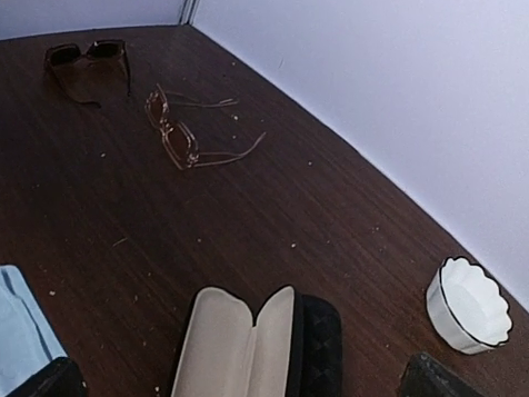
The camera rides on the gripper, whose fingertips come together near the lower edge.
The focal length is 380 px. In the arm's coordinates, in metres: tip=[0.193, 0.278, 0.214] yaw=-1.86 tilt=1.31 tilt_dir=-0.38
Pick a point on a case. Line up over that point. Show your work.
Case: at (258, 380)
Going straight down, the gripper lands: below the picture
Error right in the picture: about 0.074 m
Error up in the picture: about 0.073 m
Picture right, in the arm's axes = (cos(yaw), sin(yaw)) = (cos(-1.86), sin(-1.86)) = (-0.285, -0.958)
Picture up, in the arm's axes = (-sin(yaw), cos(yaw)) = (0.958, -0.285)
Move = error right * picture right + error up * picture up = 0.074 * (-0.285, -0.958) + 0.073 * (0.958, -0.285) = (0.049, -0.092) m
New position = tip + move = (0.193, 0.278) + (0.049, -0.092) = (0.242, 0.186) m
Length of the move = sqrt(0.049^2 + (-0.092)^2) = 0.104 m
Lined up to begin with (within 0.02 m)? 0.104 >= 0.02, so no
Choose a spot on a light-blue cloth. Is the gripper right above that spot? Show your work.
Light-blue cloth: at (11, 336)
Going straight down, the gripper lands: below the picture
Error right in the picture: about -0.129 m
Error up in the picture: about 0.076 m
Picture right, in the arm's axes = (cos(yaw), sin(yaw)) = (cos(-1.86), sin(-1.86)) = (-0.285, -0.958)
Picture up, in the arm's axes = (-sin(yaw), cos(yaw)) = (0.958, -0.285)
Move = error right * picture right + error up * picture up = -0.129 * (-0.285, -0.958) + 0.076 * (0.958, -0.285) = (0.110, 0.102) m
New position = tip + move = (0.193, 0.278) + (0.110, 0.102) = (0.303, 0.380) m
Length of the move = sqrt(0.110^2 + 0.102^2) = 0.150 m
Lined up (within 0.02 m)? 0.150 >= 0.02, so no
